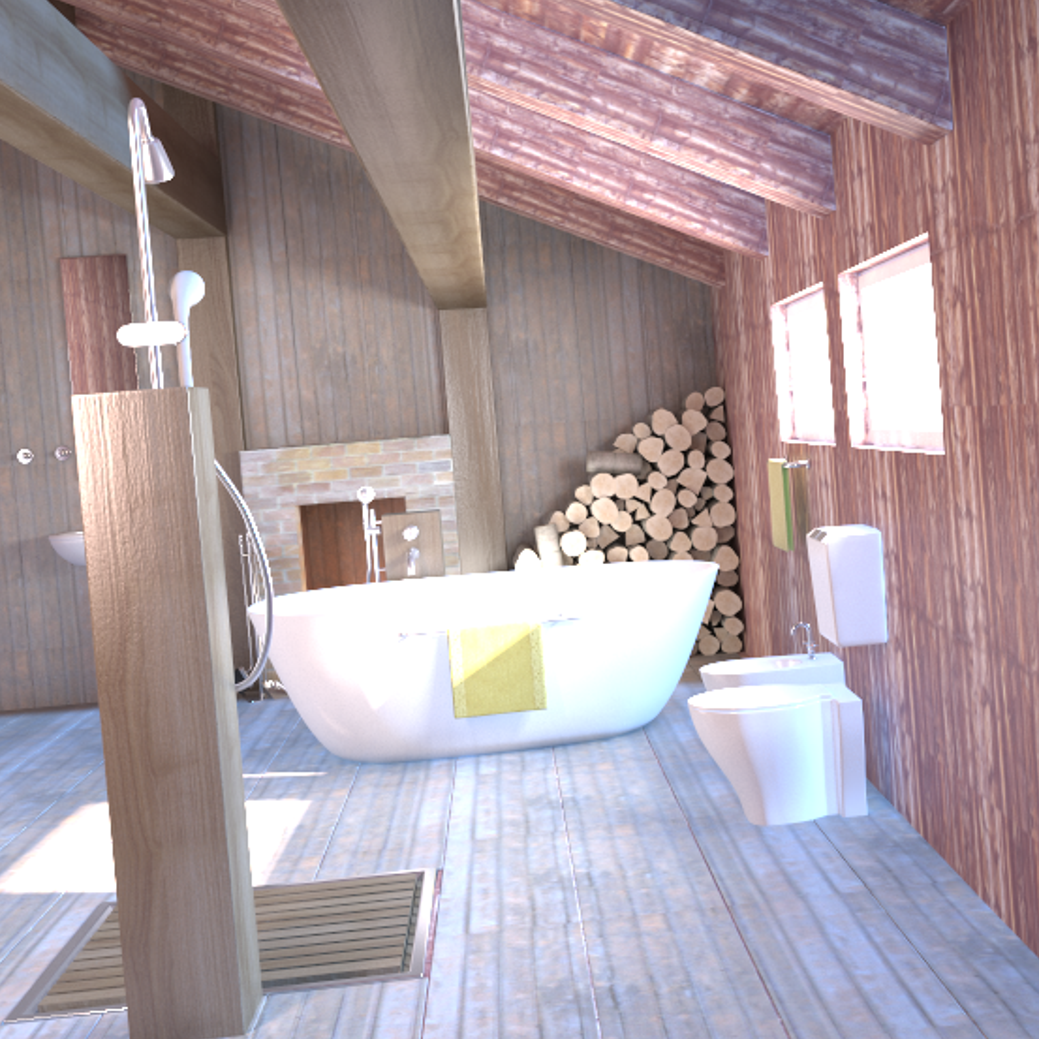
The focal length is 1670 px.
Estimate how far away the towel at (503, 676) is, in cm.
654.1
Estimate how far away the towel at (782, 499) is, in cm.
675.1
